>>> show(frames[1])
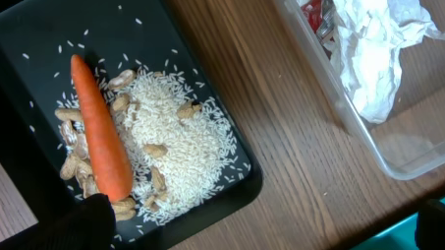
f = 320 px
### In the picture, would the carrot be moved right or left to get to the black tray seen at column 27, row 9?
left

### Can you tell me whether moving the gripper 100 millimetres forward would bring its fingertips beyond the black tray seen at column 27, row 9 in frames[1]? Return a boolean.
false

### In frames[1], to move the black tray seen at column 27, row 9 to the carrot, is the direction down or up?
down

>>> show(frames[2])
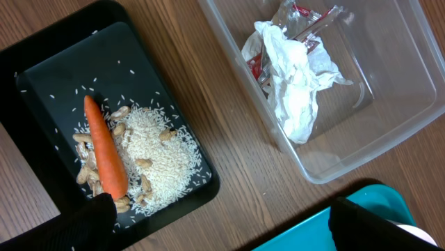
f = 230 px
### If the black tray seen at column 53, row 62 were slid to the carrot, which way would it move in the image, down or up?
down

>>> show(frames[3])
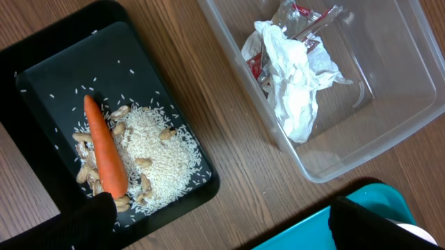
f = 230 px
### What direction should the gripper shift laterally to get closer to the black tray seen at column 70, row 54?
left

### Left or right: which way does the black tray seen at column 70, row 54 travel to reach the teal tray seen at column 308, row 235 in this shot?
right

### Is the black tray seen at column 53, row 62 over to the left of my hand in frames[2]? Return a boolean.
true

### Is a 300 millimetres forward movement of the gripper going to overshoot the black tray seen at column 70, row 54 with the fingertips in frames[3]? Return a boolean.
true

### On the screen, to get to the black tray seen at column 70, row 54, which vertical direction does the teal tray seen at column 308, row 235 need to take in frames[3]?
up

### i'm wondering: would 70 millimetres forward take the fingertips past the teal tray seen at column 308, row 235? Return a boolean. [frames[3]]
false

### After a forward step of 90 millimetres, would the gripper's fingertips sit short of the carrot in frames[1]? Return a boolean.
true

